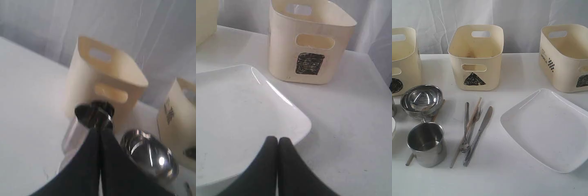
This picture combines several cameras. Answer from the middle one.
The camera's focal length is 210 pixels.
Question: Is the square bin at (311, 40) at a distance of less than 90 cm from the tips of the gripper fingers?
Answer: yes

